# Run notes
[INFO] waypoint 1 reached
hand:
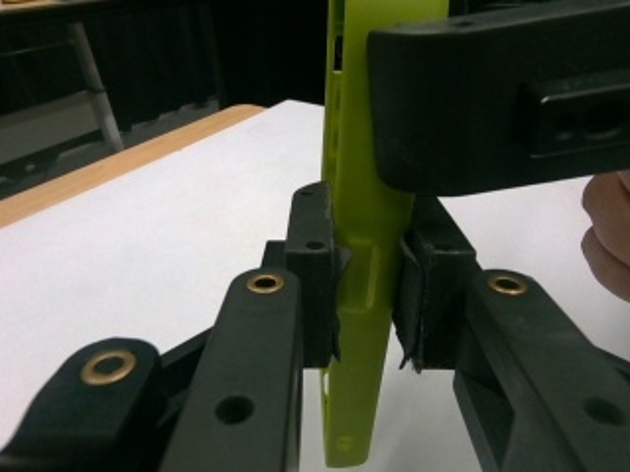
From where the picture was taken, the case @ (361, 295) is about 10 centimeters away.
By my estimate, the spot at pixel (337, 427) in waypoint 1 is 13 centimeters from the camera.
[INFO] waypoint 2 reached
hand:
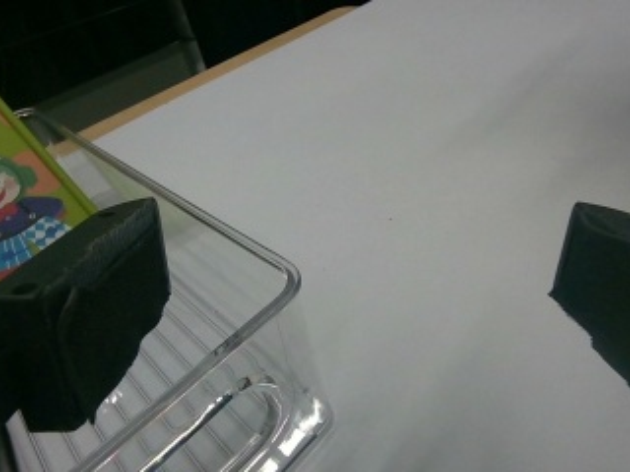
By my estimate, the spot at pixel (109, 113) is 170 centimeters from the camera.
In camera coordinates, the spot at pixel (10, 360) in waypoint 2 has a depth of 6 centimeters.
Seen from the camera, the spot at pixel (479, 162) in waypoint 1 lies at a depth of 6 centimeters.
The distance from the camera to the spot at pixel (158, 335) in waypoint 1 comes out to 26 centimeters.
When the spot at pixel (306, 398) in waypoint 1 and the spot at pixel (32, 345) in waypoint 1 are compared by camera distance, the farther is the spot at pixel (32, 345) in waypoint 1.
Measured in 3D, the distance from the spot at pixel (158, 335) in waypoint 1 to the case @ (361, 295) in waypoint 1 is 20 centimeters.
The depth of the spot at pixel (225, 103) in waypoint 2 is 42 centimeters.
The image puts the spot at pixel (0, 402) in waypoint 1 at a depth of 23 centimeters.
